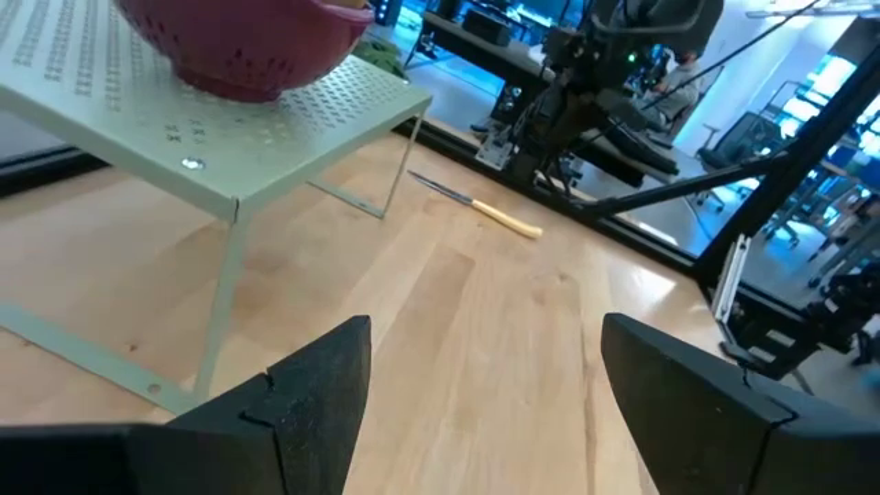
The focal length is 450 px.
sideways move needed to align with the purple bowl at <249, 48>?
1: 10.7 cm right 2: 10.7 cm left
2: 10.7 cm left
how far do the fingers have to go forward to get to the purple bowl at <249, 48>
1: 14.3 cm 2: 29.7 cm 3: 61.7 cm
1: 14.3 cm
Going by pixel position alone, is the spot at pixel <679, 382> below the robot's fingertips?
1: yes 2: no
1: yes
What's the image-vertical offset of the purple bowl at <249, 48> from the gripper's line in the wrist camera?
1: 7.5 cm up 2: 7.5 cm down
1: 7.5 cm up
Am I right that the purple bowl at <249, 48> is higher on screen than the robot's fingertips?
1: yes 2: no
1: yes
